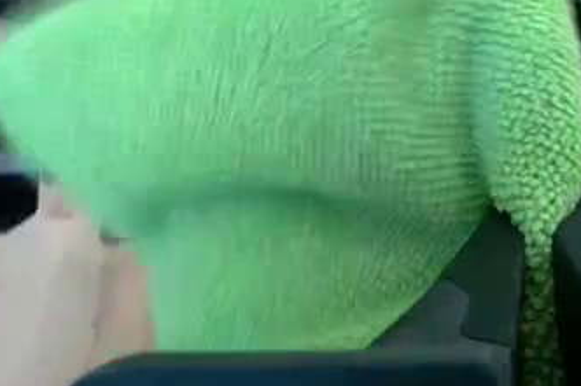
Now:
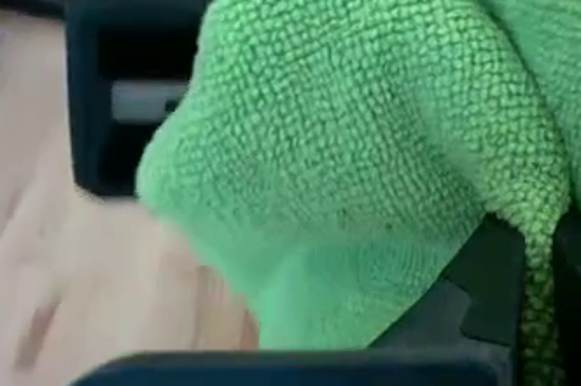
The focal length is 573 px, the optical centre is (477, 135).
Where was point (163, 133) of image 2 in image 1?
moved
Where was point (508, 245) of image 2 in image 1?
on the gripper
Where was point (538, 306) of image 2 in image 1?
on the gripper
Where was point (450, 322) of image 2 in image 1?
on the gripper
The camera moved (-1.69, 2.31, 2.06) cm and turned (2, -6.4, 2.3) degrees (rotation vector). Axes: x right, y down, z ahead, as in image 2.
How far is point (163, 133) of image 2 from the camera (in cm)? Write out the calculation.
Match in image 1: it moved, so can't triangulate
Depth ≈ 10.9 cm
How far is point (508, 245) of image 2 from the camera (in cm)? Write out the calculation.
Match in image 1: it moves with the camera, so can't triangulate
Depth ≈ 8.3 cm
